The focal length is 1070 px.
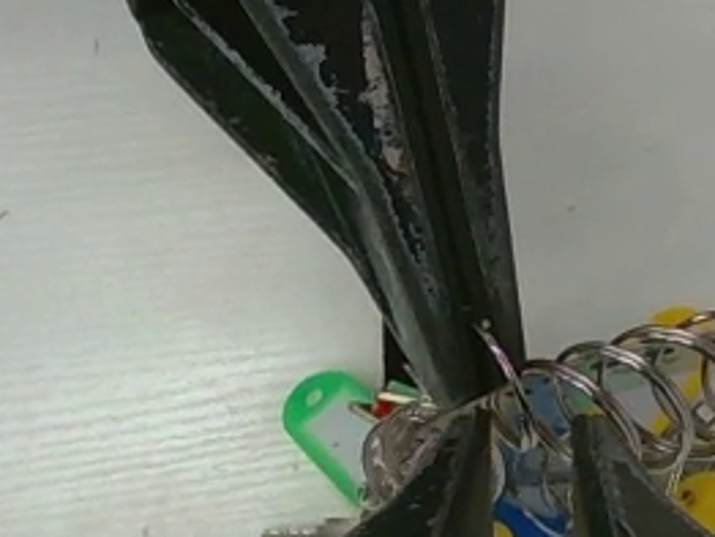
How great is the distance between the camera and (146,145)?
322mm

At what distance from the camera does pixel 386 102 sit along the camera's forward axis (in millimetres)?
129

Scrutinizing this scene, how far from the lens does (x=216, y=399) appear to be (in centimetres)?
29.1

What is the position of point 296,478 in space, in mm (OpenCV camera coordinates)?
(-15, 54, 280)

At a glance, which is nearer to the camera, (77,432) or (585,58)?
(77,432)

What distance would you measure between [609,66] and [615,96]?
1.0 centimetres

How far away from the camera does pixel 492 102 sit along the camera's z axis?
135 millimetres

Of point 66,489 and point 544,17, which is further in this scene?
point 544,17

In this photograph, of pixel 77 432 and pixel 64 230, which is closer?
pixel 77 432

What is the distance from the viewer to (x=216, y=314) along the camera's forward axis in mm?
300

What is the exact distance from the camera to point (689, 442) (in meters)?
0.140

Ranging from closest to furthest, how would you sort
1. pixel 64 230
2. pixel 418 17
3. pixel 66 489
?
pixel 418 17 → pixel 66 489 → pixel 64 230

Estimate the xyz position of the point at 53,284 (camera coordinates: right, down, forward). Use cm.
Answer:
(-8.1, 0.5, 30.9)

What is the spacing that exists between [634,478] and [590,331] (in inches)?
6.99

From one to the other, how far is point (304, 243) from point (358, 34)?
18.2cm

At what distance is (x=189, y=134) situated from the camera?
12.68 inches

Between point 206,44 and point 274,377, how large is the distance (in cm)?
14.1

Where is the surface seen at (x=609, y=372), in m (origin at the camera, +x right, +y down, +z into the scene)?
(0.036, 0.015, 0.146)

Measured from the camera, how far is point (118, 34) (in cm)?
33.8

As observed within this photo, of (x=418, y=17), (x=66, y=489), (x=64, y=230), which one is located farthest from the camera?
(x=64, y=230)

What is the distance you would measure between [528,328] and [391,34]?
0.564ft

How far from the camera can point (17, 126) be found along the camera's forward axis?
32.9 cm

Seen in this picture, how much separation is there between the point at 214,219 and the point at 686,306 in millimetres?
134
